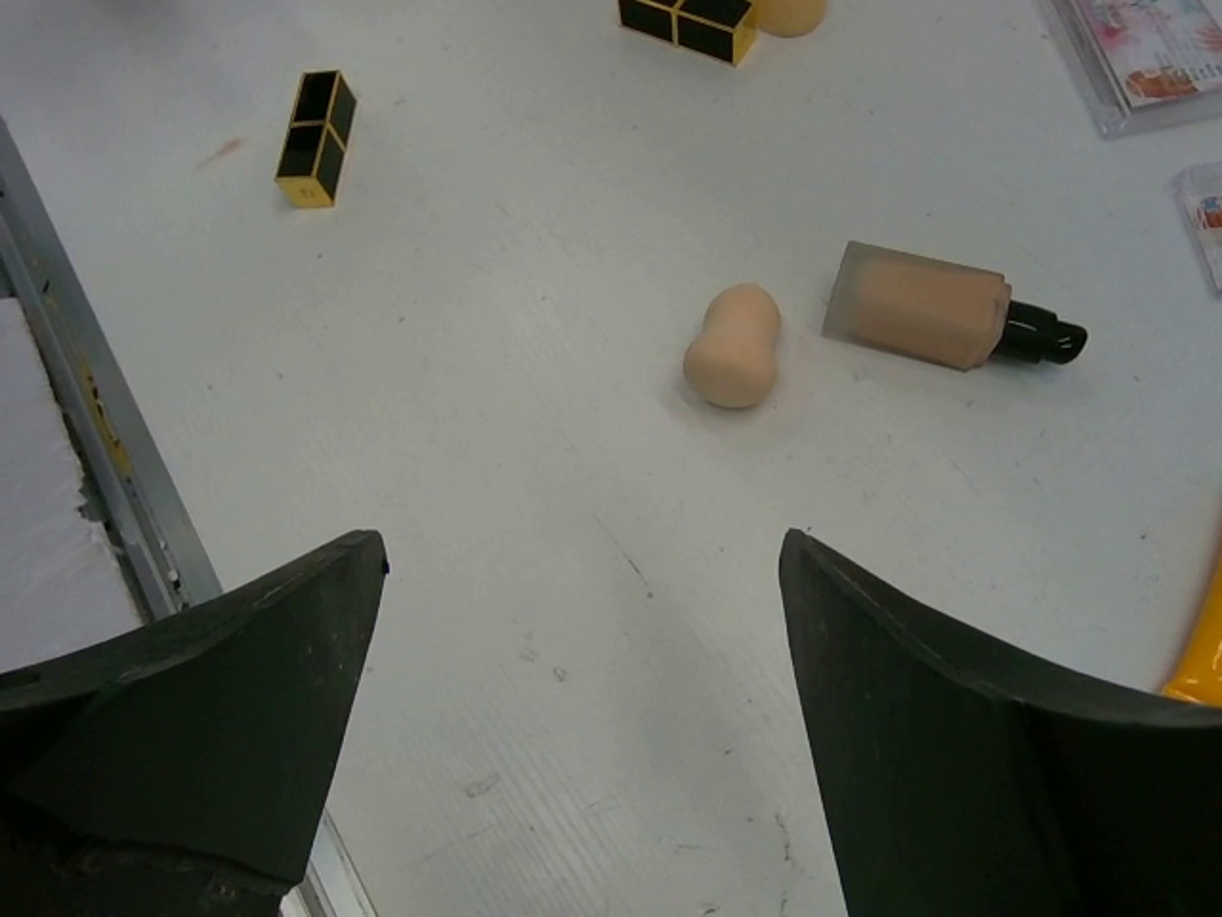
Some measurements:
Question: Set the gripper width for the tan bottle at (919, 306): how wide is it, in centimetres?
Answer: 4 cm.

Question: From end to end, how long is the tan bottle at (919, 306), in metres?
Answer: 0.10 m.

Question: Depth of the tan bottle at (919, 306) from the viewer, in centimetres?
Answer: 30 cm.

